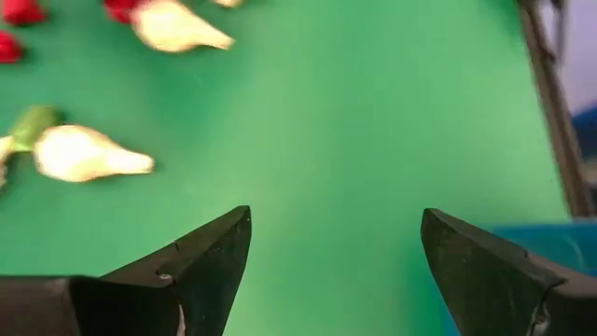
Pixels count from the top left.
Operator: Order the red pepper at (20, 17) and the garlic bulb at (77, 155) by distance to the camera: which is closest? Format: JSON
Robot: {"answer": "garlic bulb"}
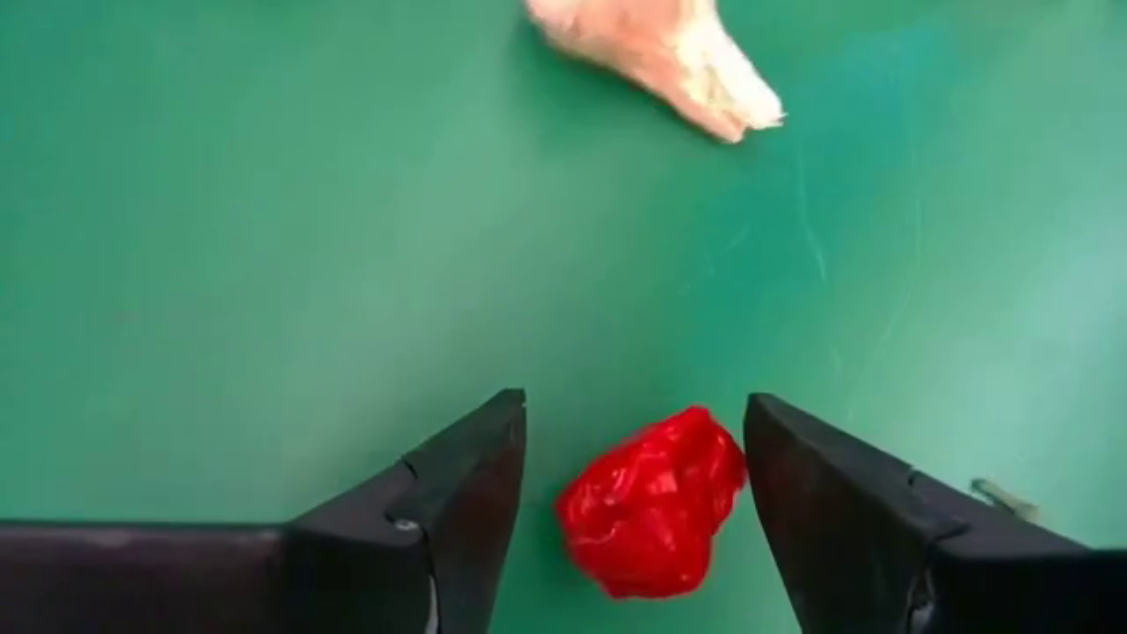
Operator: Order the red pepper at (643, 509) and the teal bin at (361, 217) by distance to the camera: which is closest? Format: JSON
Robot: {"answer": "red pepper"}
